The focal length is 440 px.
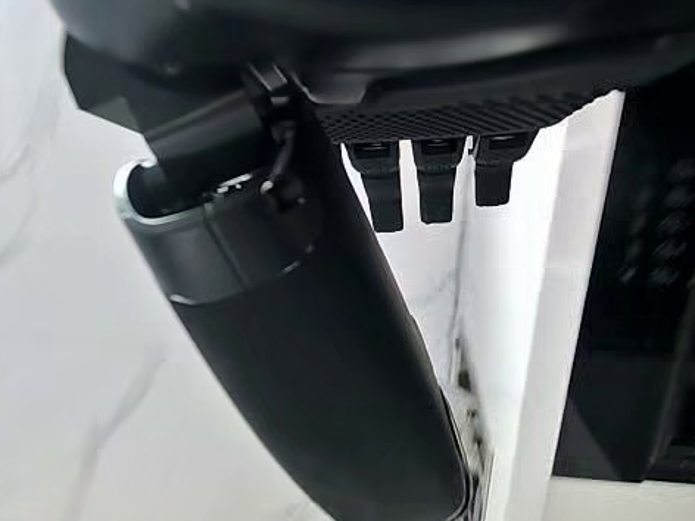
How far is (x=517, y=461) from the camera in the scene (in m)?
0.395

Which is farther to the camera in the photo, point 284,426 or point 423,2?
point 284,426

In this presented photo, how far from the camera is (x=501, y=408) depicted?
41.5cm

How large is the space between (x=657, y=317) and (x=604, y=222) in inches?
4.11

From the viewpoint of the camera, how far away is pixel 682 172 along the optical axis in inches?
13.62

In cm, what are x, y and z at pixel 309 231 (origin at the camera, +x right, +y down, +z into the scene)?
(-0.5, -0.4, 6.5)

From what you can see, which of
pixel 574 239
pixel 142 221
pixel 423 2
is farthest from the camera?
pixel 574 239

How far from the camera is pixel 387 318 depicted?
0.076 m

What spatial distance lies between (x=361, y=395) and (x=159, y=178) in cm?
4.6

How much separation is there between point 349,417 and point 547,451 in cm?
40.9

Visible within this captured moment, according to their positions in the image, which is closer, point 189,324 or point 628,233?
point 189,324

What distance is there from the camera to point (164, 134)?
0.059 metres

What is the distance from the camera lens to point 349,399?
7.4 cm

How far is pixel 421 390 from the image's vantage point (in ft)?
0.269

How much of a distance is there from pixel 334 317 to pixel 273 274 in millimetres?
12

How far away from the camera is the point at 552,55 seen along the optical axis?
4.8 cm

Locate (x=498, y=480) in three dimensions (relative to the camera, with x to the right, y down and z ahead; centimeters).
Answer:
(14.4, 20.9, 41.1)

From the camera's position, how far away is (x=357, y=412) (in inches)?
2.98

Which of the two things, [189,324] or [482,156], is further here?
[482,156]

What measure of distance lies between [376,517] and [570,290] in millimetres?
337

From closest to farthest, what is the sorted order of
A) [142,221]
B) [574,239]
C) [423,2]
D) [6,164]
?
[423,2]
[142,221]
[574,239]
[6,164]

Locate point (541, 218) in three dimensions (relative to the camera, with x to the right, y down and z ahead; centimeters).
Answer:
(16.1, -3.5, 35.6)
